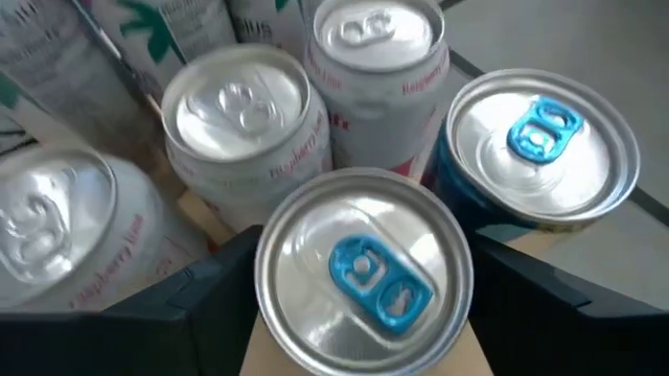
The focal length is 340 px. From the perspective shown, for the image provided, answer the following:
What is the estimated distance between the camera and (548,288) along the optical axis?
6.5 cm

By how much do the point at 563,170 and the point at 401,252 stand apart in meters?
0.062

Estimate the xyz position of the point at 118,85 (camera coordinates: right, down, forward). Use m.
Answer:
(-0.107, -0.051, 0.170)

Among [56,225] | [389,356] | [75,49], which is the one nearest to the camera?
[389,356]

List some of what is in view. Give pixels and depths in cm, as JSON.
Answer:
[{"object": "tall blue-tab silver can", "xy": [365, 274], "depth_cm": 7.9}]

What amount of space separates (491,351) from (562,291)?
0.028 meters

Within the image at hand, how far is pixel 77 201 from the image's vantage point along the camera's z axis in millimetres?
108

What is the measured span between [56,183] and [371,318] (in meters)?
0.109

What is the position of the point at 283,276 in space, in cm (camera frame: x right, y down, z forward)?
(-1.2, 2.1, 8.2)

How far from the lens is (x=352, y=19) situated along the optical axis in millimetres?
142

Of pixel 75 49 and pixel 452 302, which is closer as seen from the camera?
pixel 452 302

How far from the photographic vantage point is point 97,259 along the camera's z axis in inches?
4.16

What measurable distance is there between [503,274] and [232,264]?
0.202 ft

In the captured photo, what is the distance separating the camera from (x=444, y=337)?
73mm

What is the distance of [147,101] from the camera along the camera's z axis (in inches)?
7.50

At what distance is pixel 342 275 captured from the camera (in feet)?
0.258

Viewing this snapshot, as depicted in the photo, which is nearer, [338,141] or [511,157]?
[511,157]

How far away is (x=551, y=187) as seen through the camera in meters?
0.101
